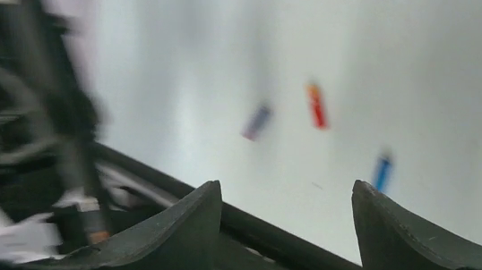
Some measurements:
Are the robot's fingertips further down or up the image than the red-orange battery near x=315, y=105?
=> down
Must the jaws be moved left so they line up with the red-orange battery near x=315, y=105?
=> no
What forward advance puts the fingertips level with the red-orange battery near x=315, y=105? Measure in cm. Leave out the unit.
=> 16.9
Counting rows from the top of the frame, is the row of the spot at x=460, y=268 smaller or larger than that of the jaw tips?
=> larger
